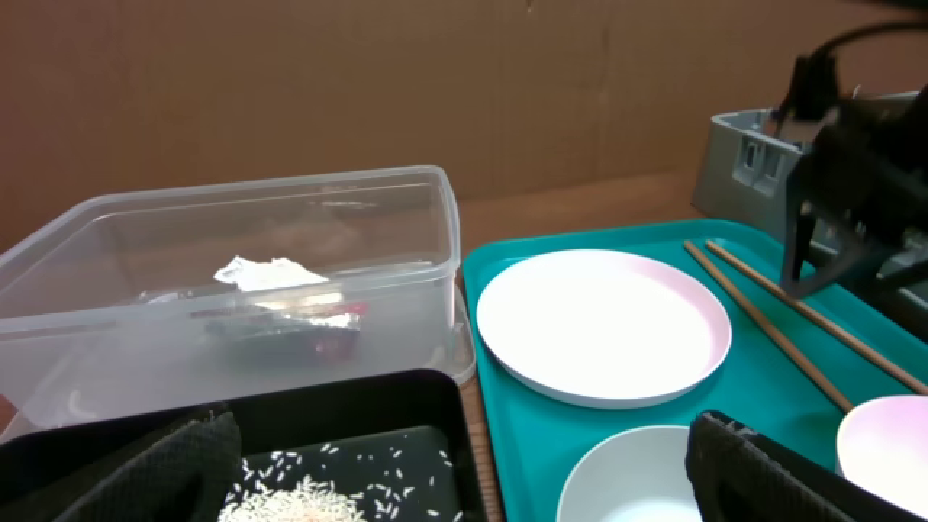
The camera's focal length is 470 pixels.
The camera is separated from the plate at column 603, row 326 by 37.2 centimeters.
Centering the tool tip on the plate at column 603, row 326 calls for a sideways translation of 10.9 centimeters to the right.
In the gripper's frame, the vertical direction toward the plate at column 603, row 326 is down.
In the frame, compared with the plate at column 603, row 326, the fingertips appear lower.
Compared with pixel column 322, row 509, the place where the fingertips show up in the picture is higher.
